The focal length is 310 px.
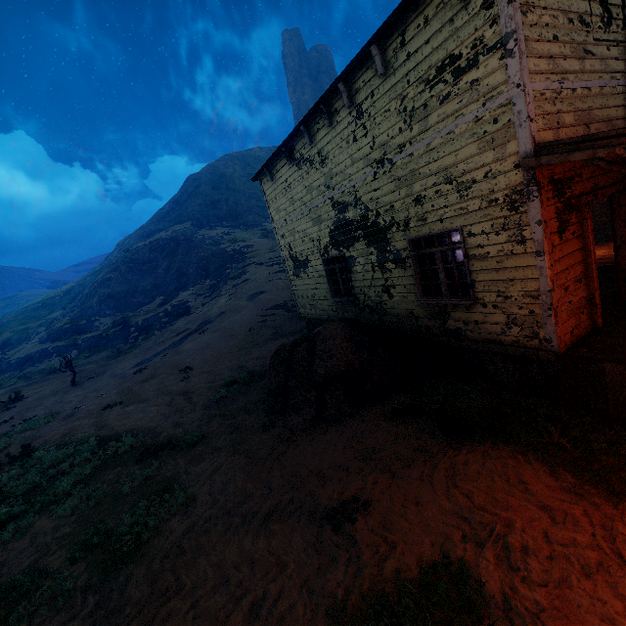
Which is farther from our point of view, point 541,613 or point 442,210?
point 442,210

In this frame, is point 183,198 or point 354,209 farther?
point 183,198

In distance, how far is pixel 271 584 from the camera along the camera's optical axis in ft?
12.4

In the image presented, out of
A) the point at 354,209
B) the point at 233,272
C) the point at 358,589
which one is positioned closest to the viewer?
the point at 358,589

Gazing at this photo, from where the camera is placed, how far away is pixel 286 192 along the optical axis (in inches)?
444

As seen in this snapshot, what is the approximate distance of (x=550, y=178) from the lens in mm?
4785

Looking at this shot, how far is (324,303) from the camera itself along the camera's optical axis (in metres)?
11.6

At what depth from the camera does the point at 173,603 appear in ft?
12.8

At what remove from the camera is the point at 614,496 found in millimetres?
3662

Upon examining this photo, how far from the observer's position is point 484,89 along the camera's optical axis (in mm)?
4773

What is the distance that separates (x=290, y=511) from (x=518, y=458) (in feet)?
11.4

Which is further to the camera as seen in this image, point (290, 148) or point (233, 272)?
point (233, 272)

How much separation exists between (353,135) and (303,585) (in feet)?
27.7

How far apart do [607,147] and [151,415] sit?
12.3m

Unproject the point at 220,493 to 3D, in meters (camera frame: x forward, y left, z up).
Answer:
(5.68, 1.68, -3.27)

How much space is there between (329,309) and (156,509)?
764 cm

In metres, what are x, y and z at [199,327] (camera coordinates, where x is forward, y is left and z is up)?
(20.78, 7.57, -0.94)

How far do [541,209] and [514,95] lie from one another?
166 centimetres

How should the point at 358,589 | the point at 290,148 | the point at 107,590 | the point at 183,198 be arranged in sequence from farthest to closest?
the point at 183,198 → the point at 290,148 → the point at 107,590 → the point at 358,589

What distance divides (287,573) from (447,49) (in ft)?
26.1

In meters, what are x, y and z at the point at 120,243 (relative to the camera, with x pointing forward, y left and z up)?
(58.09, 35.67, 12.98)

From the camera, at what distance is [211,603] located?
3.77 m

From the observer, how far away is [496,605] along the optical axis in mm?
3002
